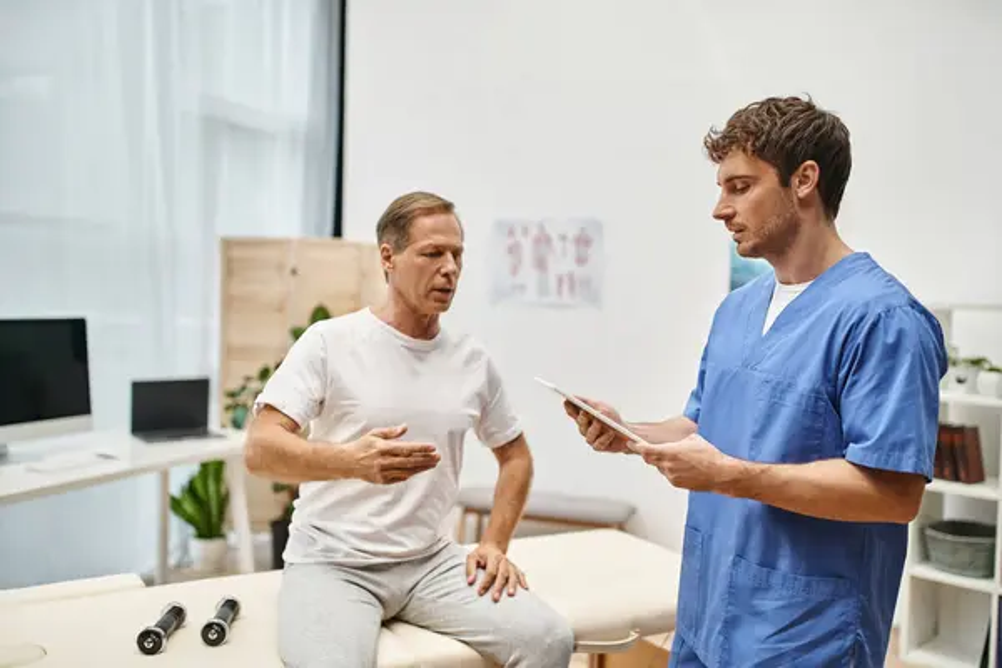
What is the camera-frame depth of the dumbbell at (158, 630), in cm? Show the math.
Opposite edges: (139, 651), (185, 608)
Physical size across the line of sight ≈ 12.4 cm
Size in the image = √((185 - 139)² + (651 - 608)²) = 63 px
Focal length ≈ 920 px
Distance from the camera = focal length · physical size / size in the image = 920 · 12.4 / 63 = 181.1 cm
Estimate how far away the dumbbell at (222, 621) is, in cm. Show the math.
Opposite edges: (237, 599), (206, 645)
Physical size across the line of sight ≈ 11.1 cm
Size in the image = √((237 - 206)² + (645 - 599)²) = 55 px
Distance from the camera = focal length · physical size / size in the image = 920 · 11.1 / 55 = 185.7 cm
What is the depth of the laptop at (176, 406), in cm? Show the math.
Opposite edges: (130, 409), (209, 409)
Physical size across the line of sight ≈ 29.5 cm
Size in the image = 209 - 130 = 79 px
Distance from the camera = focal length · physical size / size in the image = 920 · 29.5 / 79 = 343.5 cm
